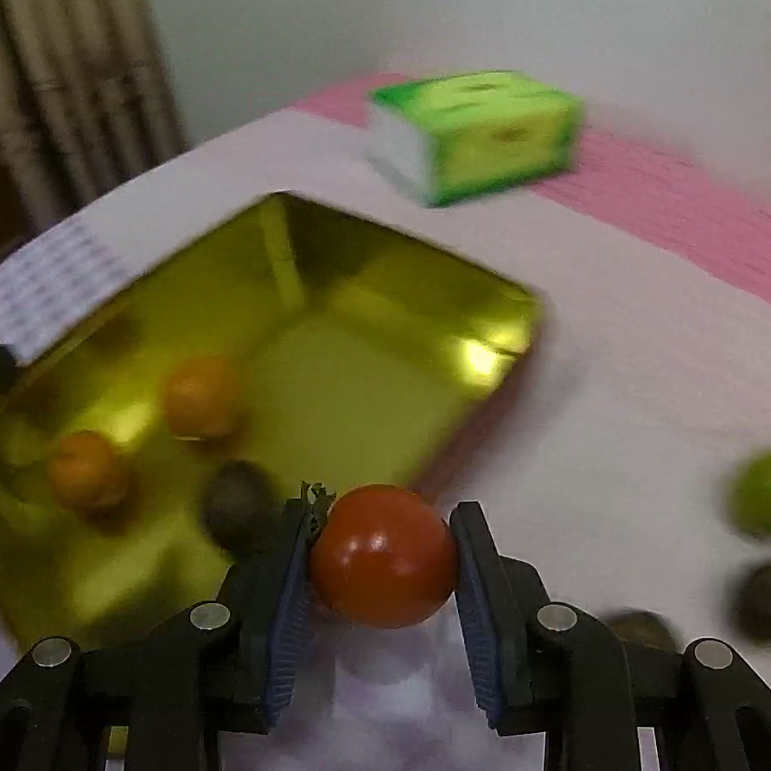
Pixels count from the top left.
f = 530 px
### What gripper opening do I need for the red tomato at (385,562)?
Close to 0.029 m.

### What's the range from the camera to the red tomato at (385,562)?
Around 0.097 m.

